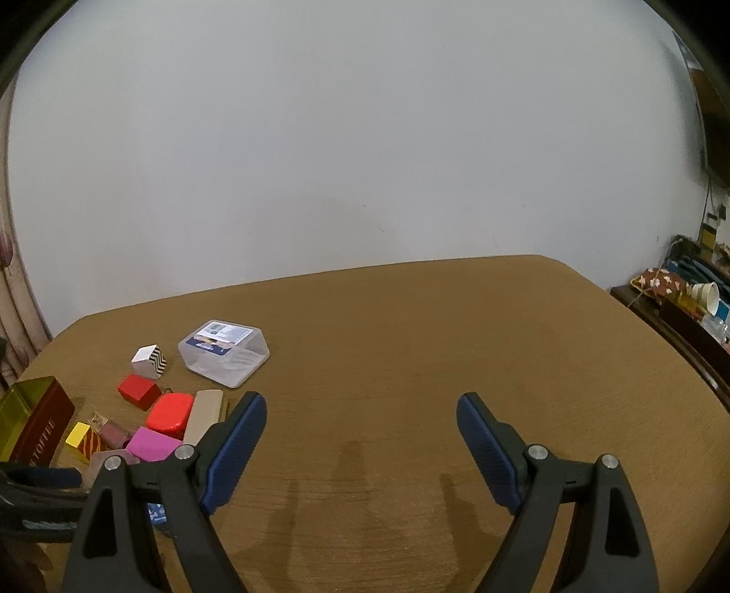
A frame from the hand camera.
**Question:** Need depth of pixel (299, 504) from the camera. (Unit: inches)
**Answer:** 5.1 in

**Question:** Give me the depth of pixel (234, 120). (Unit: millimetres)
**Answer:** 341 mm

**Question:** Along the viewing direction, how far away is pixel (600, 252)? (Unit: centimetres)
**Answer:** 47.4 cm

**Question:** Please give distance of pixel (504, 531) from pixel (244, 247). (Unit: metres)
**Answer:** 0.522 m

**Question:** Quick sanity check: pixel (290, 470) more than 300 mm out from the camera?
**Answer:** No

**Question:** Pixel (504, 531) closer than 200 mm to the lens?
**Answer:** Yes

